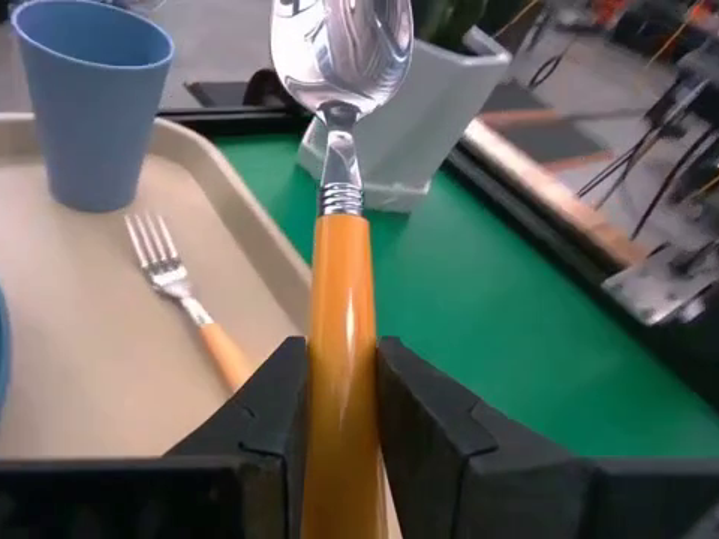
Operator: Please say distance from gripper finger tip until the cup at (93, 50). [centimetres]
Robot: approx. 28.6 centimeters
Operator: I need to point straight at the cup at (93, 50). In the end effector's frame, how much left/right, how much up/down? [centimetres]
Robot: left: 13.9 centimeters; up: 8.5 centimeters
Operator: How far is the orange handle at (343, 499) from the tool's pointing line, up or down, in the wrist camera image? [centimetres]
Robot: down: 1.1 centimeters
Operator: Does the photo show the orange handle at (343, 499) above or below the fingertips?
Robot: below
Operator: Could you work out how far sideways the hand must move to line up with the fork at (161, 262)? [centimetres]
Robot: left: 9.7 centimeters
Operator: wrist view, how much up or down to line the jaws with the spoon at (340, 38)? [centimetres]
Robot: up: 7.2 centimeters
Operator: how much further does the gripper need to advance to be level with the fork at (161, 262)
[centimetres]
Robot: approx. 19.7 centimeters
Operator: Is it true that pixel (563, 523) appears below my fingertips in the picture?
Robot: yes
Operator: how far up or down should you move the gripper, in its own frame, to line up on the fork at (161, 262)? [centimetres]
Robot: down: 4.3 centimeters
